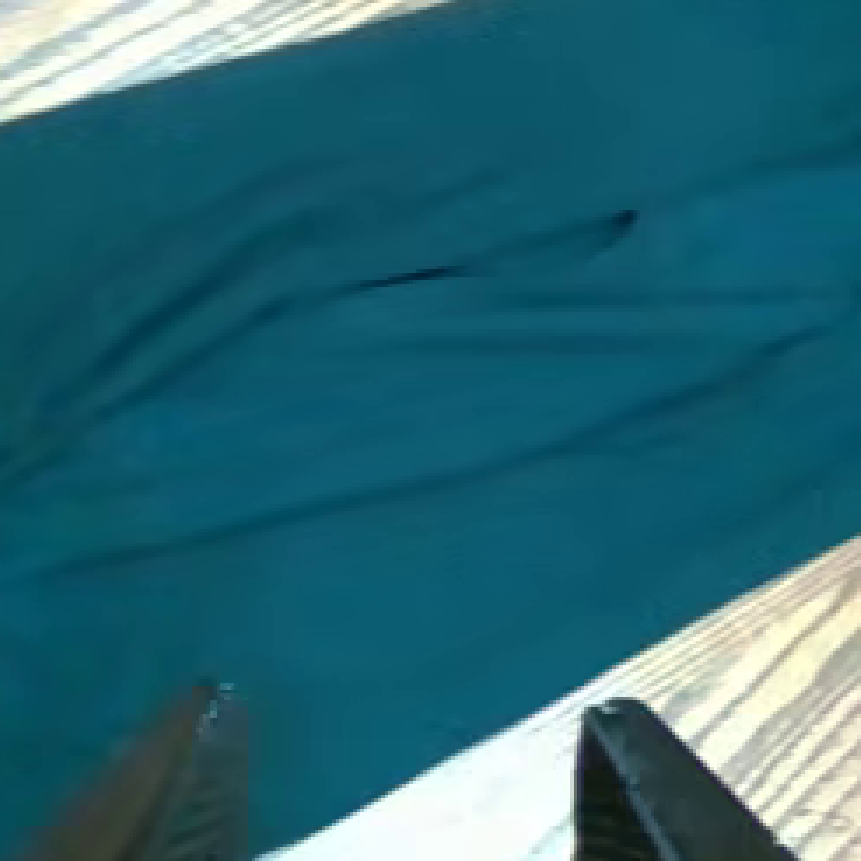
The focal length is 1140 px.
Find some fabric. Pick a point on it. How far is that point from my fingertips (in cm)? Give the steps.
Where the fingertips would meet: at (408, 741), depth ≈ 9.5 cm
Fabric: at (320, 376), depth ≈ 33.7 cm
Ahead = object depth - fingertip depth = 33.7 - 9.5 = 24.2 cm
Right of the fingertips ≈ -2.9 cm
Down from the fingertips ≈ -2.3 cm
Straight-line distance = √(ahead² + right² + down²) = √(24.2² + (-2.9)² + (-2.3)²) = 24.5 cm
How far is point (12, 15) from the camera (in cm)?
35.1
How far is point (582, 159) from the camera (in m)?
0.38
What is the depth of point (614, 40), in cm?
40.1
